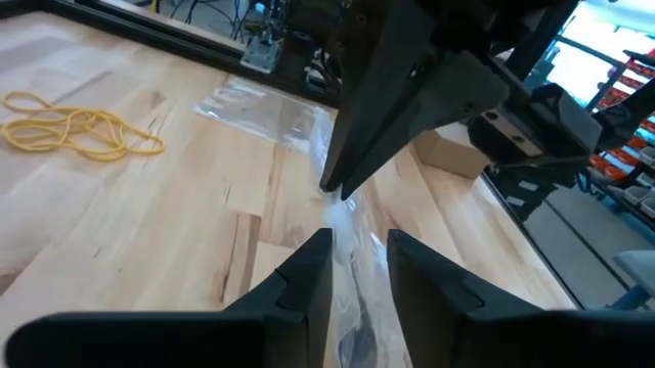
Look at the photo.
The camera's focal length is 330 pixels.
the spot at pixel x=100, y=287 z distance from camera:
201 mm
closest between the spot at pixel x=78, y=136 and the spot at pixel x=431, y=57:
the spot at pixel x=431, y=57
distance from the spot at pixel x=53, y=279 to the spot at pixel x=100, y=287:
25 mm
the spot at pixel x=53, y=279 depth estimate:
195 mm
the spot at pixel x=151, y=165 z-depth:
302 mm
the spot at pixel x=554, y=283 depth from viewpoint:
390 mm
